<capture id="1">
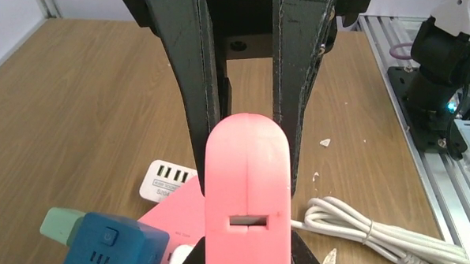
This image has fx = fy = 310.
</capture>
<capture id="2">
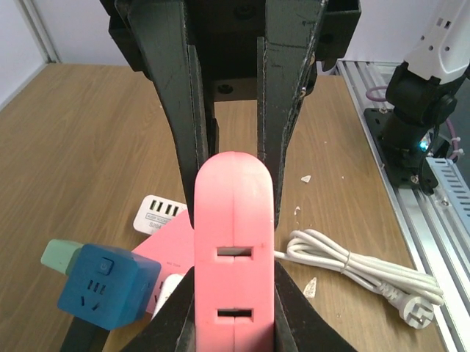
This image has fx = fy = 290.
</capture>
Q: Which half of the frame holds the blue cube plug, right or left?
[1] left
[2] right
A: [1] left
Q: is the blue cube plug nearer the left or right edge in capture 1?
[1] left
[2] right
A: [1] left
